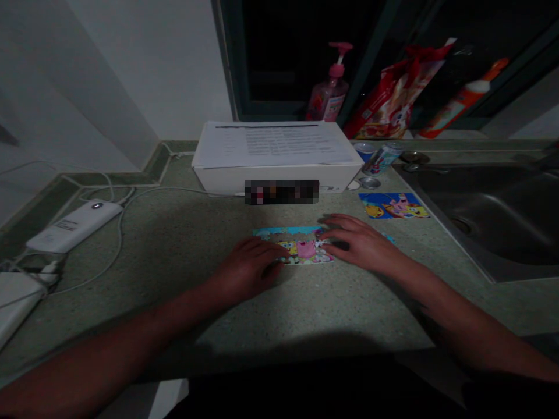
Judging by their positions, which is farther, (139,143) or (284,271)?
(139,143)

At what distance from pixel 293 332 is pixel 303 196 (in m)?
0.323

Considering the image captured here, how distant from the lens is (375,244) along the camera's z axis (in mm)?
294

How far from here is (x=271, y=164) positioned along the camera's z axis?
35.4 centimetres

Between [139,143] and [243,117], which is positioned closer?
[139,143]

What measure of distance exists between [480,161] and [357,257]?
71.2cm

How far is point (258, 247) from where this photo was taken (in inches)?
11.88

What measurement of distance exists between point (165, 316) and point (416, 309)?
1.217 ft

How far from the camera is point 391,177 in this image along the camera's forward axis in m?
0.535

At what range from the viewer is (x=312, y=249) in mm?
365

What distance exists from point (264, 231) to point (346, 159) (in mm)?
265

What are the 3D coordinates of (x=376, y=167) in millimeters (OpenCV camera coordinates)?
(268, -153, 500)

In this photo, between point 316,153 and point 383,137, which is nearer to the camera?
point 316,153

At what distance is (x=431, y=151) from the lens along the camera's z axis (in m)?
0.610

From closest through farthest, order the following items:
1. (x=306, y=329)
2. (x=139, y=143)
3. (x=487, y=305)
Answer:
(x=306, y=329)
(x=487, y=305)
(x=139, y=143)

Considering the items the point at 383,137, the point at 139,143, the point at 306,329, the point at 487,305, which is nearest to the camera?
the point at 306,329

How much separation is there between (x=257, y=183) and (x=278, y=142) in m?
0.131

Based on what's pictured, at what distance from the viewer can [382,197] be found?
475mm

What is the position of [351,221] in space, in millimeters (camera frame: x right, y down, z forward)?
(135, 29, 338)

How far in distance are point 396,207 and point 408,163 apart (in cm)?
22.5

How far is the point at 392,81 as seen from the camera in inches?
17.77

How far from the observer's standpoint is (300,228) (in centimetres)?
39.6

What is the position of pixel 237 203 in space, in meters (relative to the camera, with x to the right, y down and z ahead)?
(-0.101, -0.018, 0.435)
